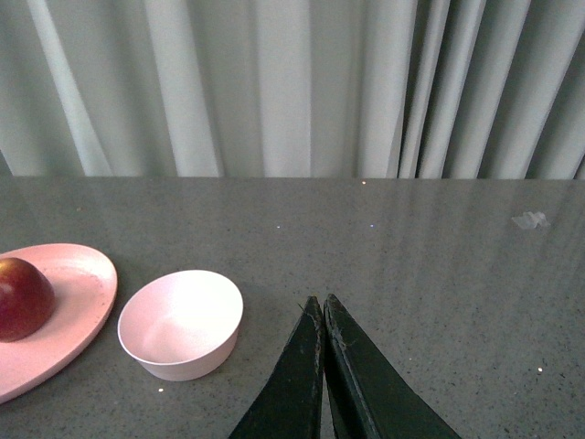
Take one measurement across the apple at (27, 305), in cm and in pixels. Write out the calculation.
Physical size ~ 7.6 cm
Edges: (27, 262), (27, 335)
Apparent size = 335 - 262 = 73 px
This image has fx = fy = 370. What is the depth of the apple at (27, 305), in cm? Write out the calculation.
Depth = focal length * physical size / apparent size = 370 * 7.6 / 73 = 38.5 cm
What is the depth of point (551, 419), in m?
0.311
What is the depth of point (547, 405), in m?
0.321
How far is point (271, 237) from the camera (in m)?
0.542
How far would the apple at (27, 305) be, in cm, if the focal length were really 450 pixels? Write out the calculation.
Depth = focal length * physical size / apparent size = 450 * 7.6 / 73 = 46.8 cm
